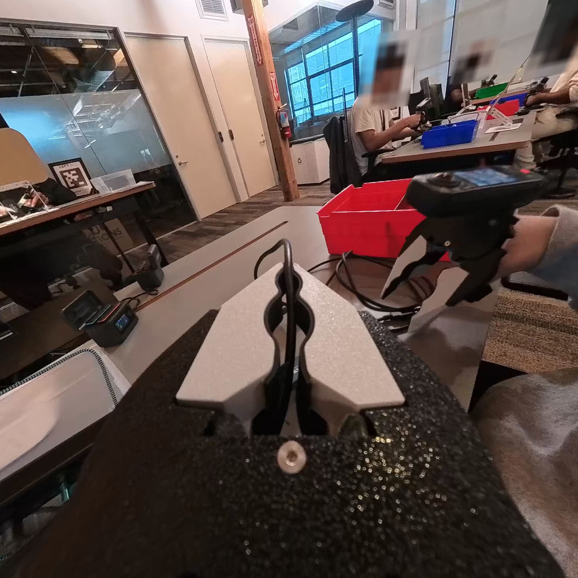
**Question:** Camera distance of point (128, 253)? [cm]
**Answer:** about 351 centimeters

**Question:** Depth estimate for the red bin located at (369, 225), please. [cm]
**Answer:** about 46 centimeters

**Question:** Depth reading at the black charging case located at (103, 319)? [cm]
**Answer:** about 42 centimeters

